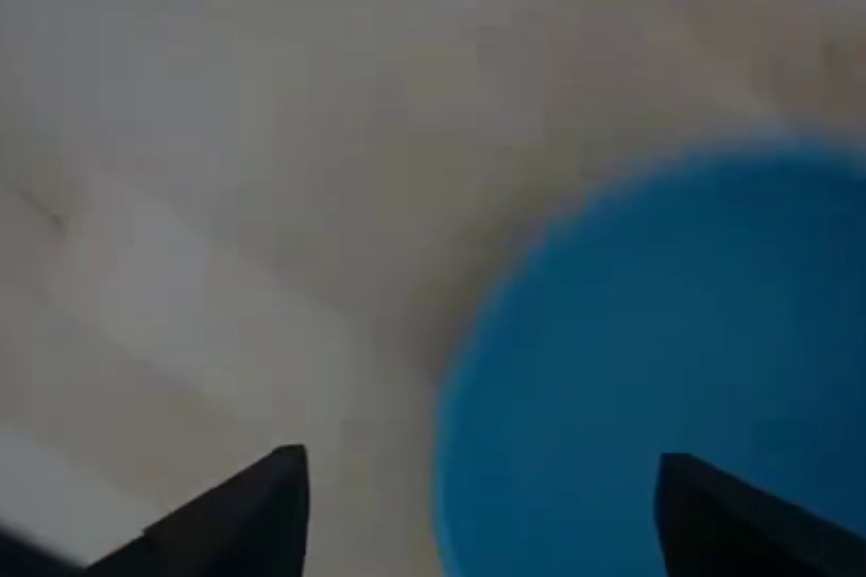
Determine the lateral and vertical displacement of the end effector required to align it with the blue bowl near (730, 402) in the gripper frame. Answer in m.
The alignment correction needed for the blue bowl near (730, 402) in the gripper frame is 0.094 meters right and 0.036 meters down.
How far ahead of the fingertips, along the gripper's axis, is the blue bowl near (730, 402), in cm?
Ignoring sideways offset, the blue bowl near (730, 402) is ahead of the fingertips along the gripper's axis by 11.2 centimeters.
